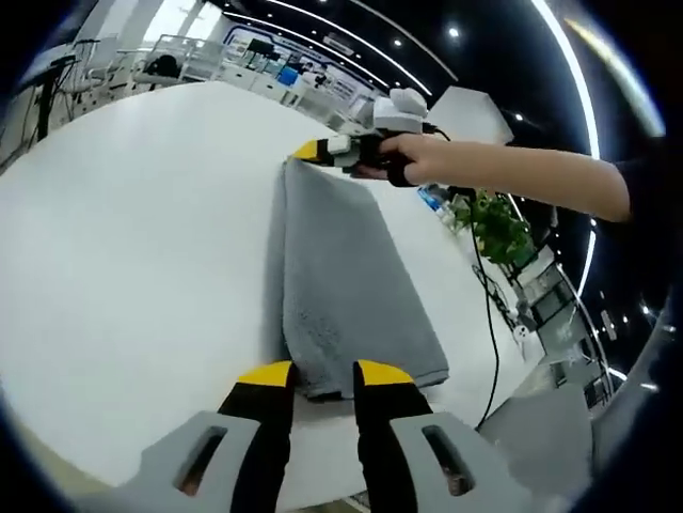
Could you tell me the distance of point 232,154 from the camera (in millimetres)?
286

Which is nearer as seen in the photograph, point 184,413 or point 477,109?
point 184,413

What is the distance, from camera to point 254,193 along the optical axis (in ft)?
0.825

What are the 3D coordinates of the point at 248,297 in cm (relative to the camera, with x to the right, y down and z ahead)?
(-6.4, 2.8, 15.8)

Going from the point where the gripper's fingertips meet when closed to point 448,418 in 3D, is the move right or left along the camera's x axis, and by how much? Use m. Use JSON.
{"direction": "right", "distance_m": 0.041}

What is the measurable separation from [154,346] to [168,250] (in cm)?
7.6

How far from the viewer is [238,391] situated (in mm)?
73

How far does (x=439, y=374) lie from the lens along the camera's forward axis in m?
0.174

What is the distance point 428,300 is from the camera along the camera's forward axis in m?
0.323

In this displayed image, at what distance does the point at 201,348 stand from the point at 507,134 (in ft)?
14.695

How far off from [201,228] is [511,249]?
92.9 centimetres

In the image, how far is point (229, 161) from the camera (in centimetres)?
27.0

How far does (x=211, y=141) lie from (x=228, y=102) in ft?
1.171

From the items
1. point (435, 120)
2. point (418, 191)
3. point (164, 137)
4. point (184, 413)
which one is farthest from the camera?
point (435, 120)

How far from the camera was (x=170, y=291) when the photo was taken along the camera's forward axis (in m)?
0.122

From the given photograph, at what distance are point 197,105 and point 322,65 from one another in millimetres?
6296

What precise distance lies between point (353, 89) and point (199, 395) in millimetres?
6921

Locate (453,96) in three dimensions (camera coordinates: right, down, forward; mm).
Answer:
(2200, -3004, 2923)

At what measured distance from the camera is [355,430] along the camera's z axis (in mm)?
127

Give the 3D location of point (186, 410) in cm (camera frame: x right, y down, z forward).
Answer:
(-7.9, 8.1, 8.1)

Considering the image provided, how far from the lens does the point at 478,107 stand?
2401mm

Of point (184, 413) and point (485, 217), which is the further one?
point (485, 217)

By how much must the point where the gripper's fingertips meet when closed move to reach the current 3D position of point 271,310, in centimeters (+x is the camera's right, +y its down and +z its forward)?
(-4.4, -1.2, 3.9)

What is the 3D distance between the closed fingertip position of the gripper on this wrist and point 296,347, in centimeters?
2.2

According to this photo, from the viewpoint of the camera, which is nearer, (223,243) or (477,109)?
(223,243)

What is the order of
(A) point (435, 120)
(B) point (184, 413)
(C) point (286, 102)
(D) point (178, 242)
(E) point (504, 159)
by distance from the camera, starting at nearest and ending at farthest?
1. (B) point (184, 413)
2. (D) point (178, 242)
3. (E) point (504, 159)
4. (C) point (286, 102)
5. (A) point (435, 120)

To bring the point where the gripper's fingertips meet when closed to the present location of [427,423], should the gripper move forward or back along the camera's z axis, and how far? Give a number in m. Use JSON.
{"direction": "back", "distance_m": 0.070}
